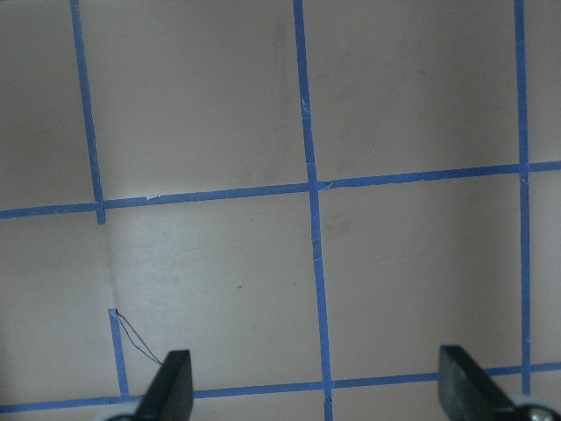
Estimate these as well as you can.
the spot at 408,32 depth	441 mm.
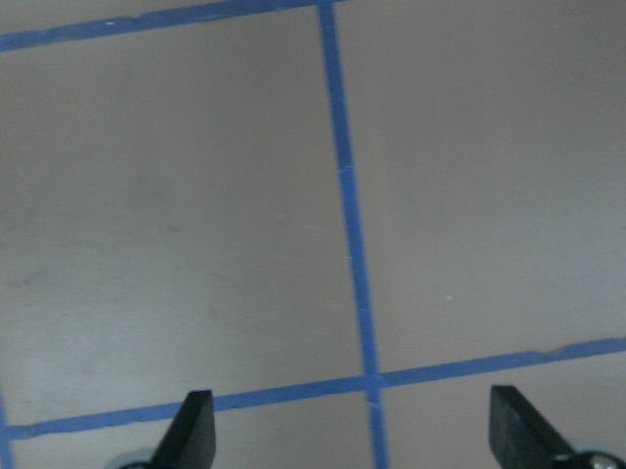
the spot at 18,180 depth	274 mm.
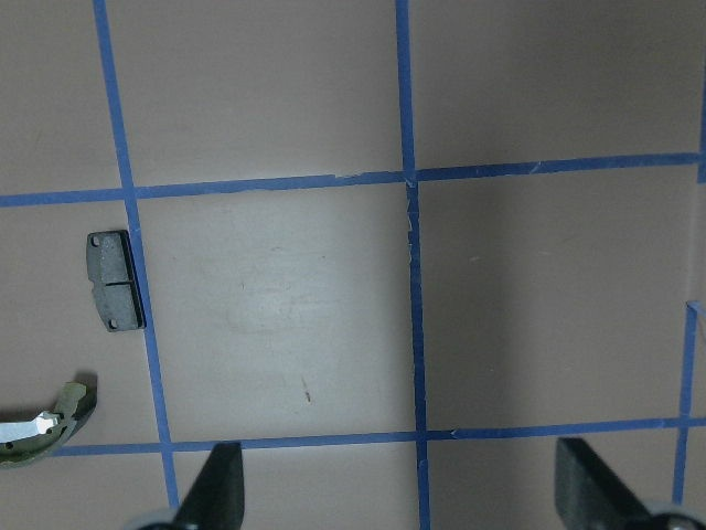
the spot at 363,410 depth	471 mm.
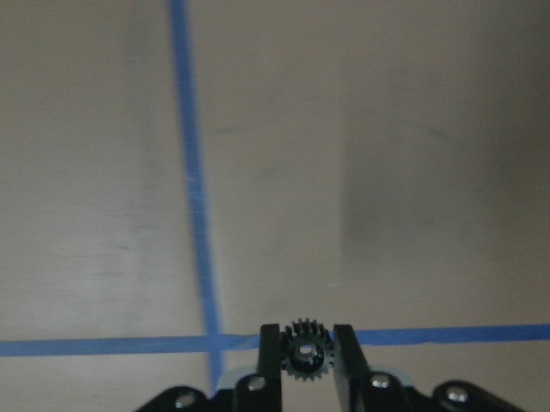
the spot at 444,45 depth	203 mm.
